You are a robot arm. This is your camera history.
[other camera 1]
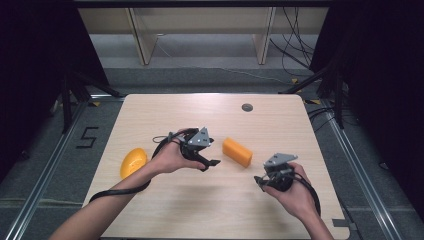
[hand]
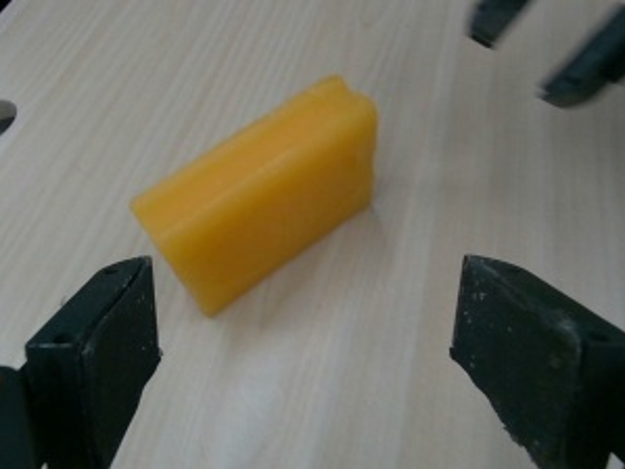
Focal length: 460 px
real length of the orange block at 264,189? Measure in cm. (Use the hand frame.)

10.5

